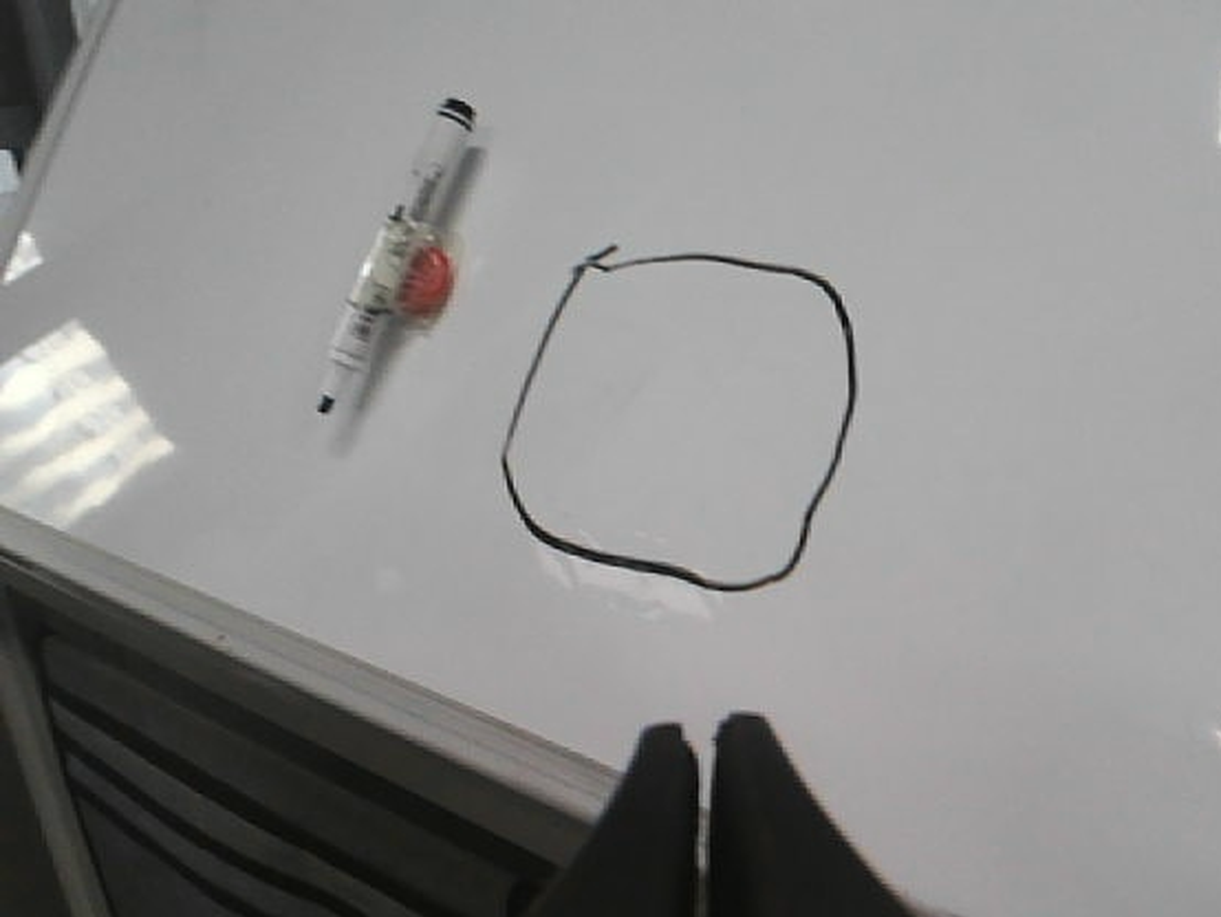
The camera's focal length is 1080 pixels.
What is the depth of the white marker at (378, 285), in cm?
43.9
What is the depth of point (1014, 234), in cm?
33.6
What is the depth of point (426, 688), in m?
0.406
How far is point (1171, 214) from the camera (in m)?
0.315
